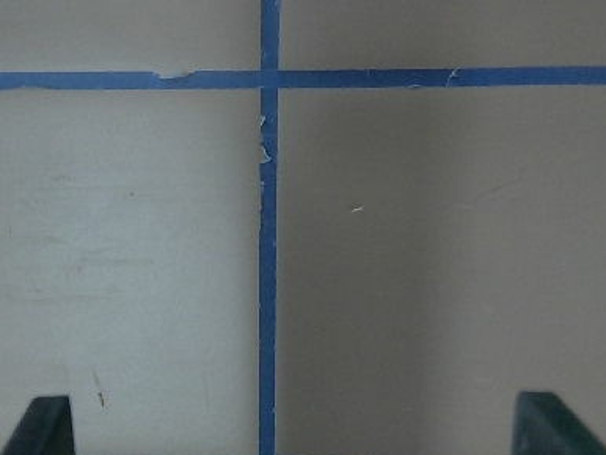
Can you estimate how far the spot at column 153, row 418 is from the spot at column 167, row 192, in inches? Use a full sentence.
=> The distance of the spot at column 167, row 192 from the spot at column 153, row 418 is about 5.6 in.
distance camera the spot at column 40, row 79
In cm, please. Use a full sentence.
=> The distance from the camera to the spot at column 40, row 79 is 39.4 cm.
